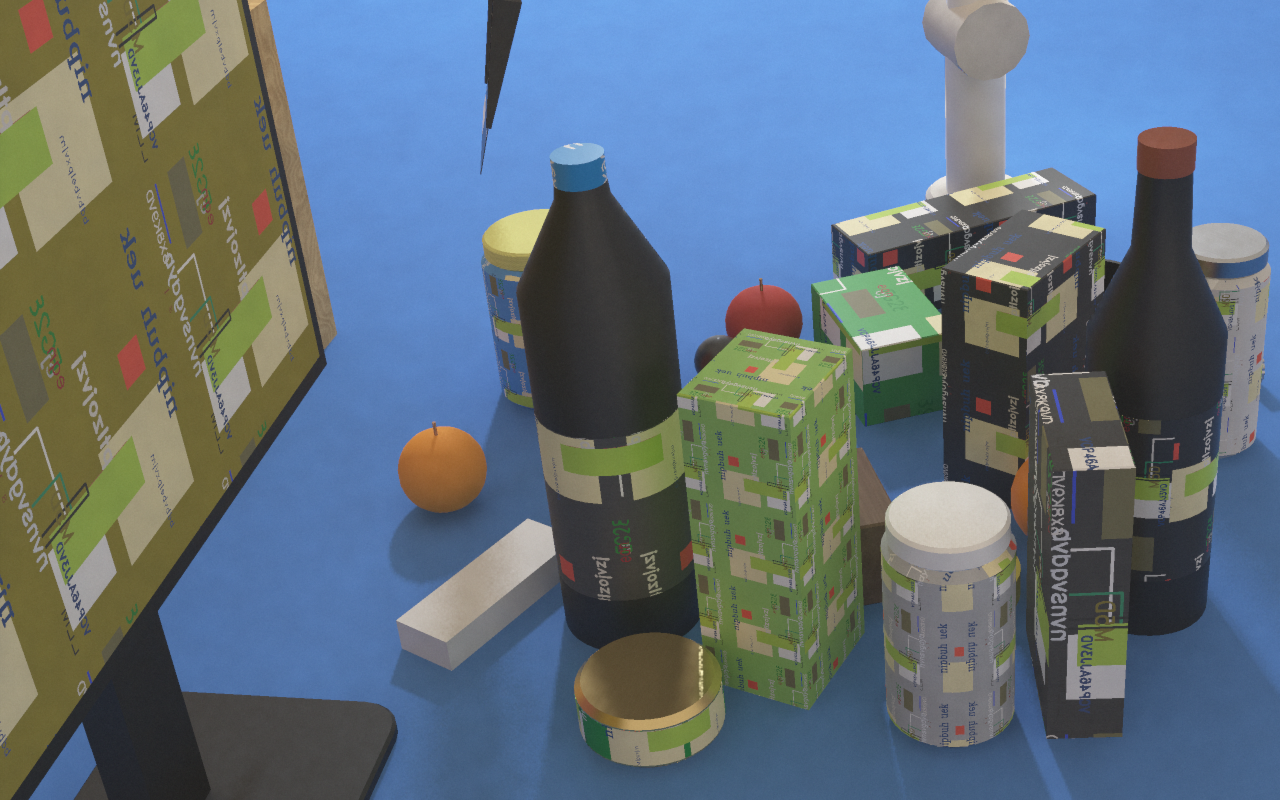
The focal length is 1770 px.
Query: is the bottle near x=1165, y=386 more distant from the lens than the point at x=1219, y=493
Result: No
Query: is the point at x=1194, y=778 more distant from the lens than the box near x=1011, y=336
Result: No
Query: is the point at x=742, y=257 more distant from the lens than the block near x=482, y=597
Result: Yes
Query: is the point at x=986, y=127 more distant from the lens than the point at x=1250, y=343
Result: Yes
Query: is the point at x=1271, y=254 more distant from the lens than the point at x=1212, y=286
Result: Yes
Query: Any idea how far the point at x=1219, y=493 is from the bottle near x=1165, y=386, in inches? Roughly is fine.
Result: 9 in
